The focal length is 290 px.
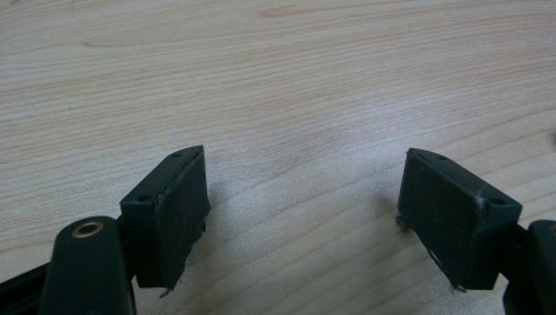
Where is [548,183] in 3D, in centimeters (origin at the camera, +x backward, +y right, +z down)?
(-10.8, 10.3, 1.0)

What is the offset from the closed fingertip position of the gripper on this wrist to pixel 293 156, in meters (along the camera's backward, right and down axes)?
(0.001, -0.004, -0.008)

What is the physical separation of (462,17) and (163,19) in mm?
161

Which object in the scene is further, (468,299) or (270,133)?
(270,133)

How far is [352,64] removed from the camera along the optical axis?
0.446 ft

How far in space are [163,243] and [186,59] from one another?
10.0 cm

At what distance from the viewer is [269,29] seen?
14.7 centimetres

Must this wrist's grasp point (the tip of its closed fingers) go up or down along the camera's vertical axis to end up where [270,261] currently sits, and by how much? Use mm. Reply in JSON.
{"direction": "down", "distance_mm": 27}

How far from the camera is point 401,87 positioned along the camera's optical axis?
5.09 inches

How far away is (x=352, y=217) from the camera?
0.332ft

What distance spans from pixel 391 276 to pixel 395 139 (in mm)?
53

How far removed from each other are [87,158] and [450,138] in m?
0.147

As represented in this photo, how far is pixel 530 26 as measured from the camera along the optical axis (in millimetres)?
149

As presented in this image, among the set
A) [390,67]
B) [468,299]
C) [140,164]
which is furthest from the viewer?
[390,67]

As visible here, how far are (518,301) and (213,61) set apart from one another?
5.37 inches

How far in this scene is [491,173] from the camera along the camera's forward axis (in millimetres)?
109

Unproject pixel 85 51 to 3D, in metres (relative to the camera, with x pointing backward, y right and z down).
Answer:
(-0.140, -0.095, -0.052)

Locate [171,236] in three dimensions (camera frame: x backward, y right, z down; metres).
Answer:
(-0.068, -0.026, 0.019)

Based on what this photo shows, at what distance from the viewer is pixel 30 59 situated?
13.7 cm

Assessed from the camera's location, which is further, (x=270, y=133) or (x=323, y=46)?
(x=323, y=46)

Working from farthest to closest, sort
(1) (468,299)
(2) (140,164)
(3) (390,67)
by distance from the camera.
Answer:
(3) (390,67) → (2) (140,164) → (1) (468,299)

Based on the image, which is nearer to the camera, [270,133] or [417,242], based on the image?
[417,242]

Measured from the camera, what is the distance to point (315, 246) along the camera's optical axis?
96 millimetres

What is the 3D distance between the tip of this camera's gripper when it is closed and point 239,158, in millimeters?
26

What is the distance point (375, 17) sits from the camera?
0.152 meters

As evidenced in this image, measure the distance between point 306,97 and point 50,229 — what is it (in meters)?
0.109

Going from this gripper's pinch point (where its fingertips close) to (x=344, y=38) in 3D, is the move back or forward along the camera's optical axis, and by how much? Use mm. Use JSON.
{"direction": "forward", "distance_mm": 31}
